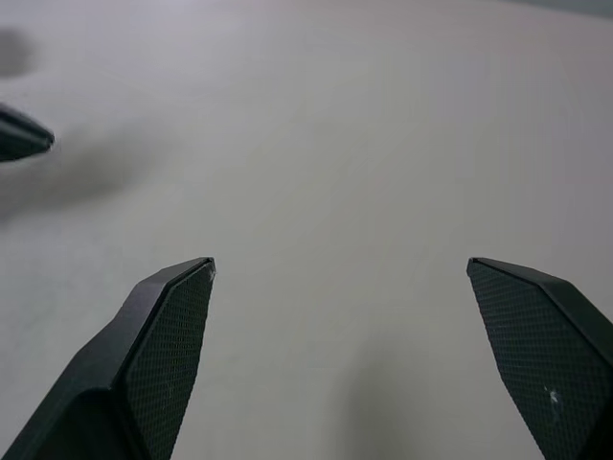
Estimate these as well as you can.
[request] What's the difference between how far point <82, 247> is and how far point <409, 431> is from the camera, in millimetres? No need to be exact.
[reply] 68
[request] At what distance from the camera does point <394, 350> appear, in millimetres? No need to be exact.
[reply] 144
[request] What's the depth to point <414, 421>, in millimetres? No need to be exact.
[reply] 126
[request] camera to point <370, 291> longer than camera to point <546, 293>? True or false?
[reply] true
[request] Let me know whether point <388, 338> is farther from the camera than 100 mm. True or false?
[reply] true
